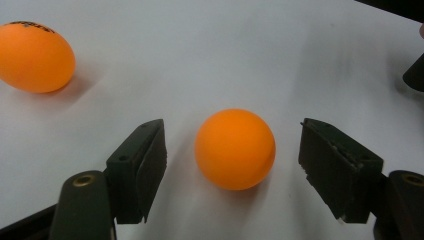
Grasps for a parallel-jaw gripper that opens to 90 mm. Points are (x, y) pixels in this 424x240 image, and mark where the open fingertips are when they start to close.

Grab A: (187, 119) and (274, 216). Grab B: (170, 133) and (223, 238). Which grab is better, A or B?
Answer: A

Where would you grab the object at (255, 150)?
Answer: [[177, 139], [280, 188]]

